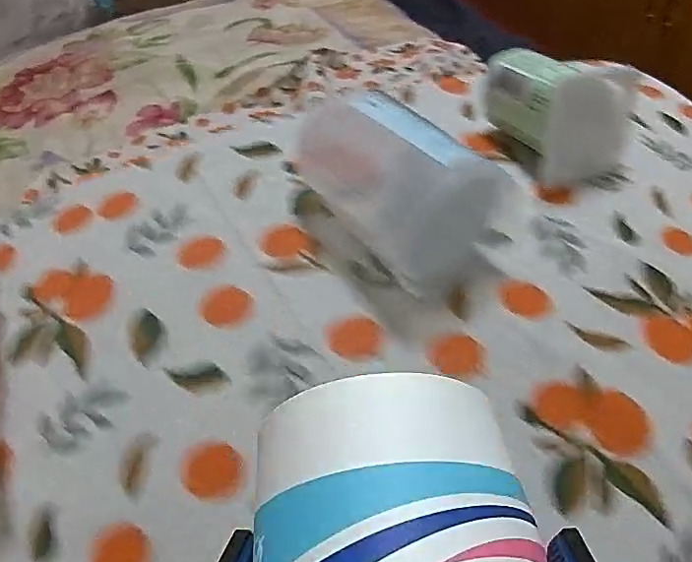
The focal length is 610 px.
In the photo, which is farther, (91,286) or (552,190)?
(552,190)

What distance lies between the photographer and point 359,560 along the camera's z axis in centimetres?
8.4

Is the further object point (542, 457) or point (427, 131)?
point (427, 131)

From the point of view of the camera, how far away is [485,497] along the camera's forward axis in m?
0.094

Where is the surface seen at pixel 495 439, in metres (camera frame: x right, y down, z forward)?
(0.028, 0.029, 0.108)

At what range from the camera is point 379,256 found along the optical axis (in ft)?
0.779

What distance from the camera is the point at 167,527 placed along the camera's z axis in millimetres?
175

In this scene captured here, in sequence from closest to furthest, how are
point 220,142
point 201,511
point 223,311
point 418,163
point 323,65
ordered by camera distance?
point 201,511, point 418,163, point 223,311, point 220,142, point 323,65

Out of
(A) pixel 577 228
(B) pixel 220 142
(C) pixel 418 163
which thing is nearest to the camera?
(C) pixel 418 163

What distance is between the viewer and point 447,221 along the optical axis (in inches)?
8.72

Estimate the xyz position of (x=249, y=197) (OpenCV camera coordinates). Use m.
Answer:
(-0.047, -0.041, 0.289)

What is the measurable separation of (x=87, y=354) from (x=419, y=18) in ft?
3.721

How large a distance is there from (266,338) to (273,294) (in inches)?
0.87

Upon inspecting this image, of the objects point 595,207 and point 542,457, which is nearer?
point 542,457

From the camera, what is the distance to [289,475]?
10.2cm

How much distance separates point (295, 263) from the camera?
25.6 centimetres

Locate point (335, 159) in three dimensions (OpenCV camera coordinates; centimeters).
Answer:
(-0.5, -4.9, 24.0)

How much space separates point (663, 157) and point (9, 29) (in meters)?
1.995

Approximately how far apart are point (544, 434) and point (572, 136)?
0.157m

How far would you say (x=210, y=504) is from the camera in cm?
18.1

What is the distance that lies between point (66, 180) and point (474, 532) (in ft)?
2.686

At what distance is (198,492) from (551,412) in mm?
125

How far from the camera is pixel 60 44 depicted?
1.153 meters
